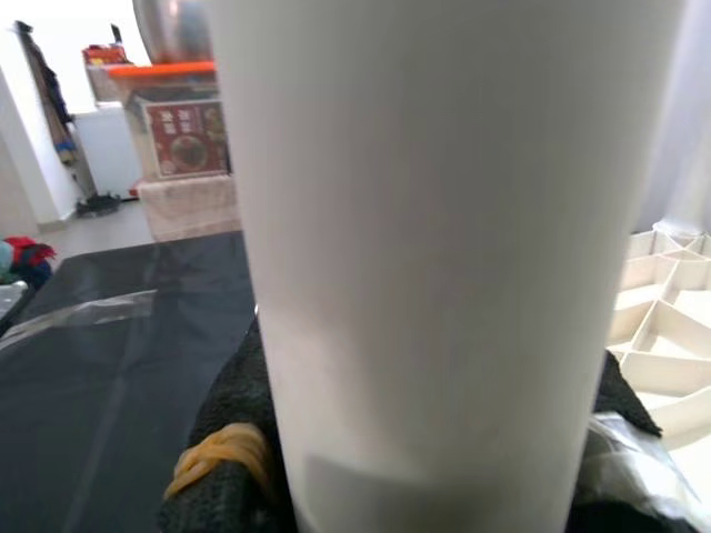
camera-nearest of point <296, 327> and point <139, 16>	point <296, 327>
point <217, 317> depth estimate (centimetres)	49
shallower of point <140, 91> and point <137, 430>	point <137, 430>
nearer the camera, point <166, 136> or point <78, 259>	point <78, 259>
